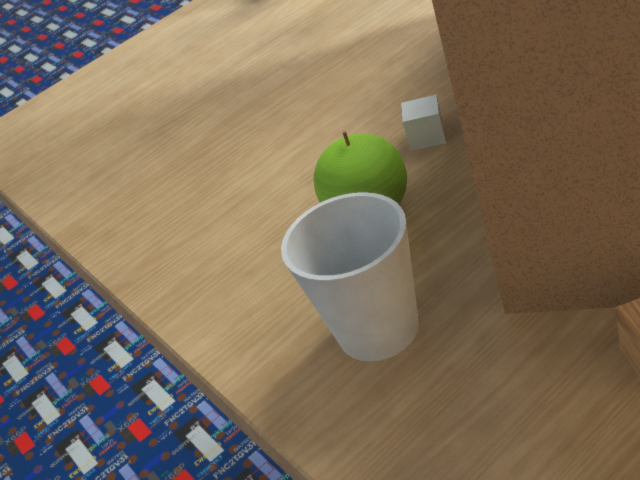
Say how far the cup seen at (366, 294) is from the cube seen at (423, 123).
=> As the crow flies, the cup seen at (366, 294) to the cube seen at (423, 123) is 21.0 centimeters.
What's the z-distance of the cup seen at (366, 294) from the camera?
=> The z-distance from the camera to the cup seen at (366, 294) is 43.1 centimeters.
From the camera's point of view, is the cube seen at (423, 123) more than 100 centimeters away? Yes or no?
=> No.
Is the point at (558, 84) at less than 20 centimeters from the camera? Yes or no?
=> No.
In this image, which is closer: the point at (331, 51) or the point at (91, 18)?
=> For the point at (331, 51) versus the point at (91, 18), closer to the camera is the point at (331, 51).
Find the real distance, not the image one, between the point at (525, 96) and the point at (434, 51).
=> Going straight from the point at (525, 96) to the point at (434, 51) covers 35.5 centimeters.
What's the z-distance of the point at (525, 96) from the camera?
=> The picture puts the point at (525, 96) at a depth of 37.6 centimeters.
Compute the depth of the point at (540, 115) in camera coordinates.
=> The range from the camera to the point at (540, 115) is 38.1 centimeters.
